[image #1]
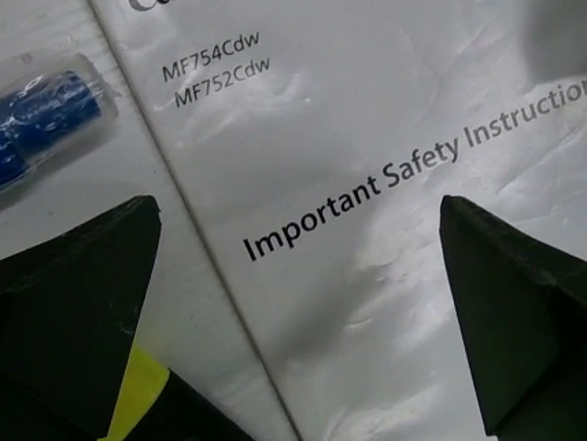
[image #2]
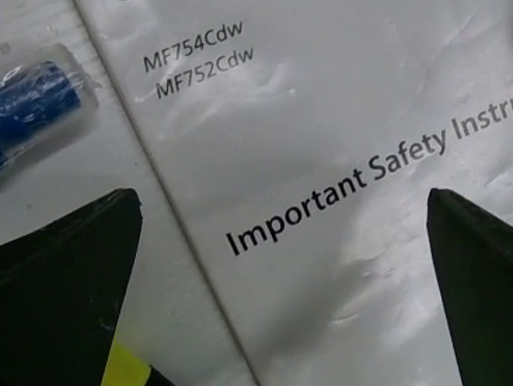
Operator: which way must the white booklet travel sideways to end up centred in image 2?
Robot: Left
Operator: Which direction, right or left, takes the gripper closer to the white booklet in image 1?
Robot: Right
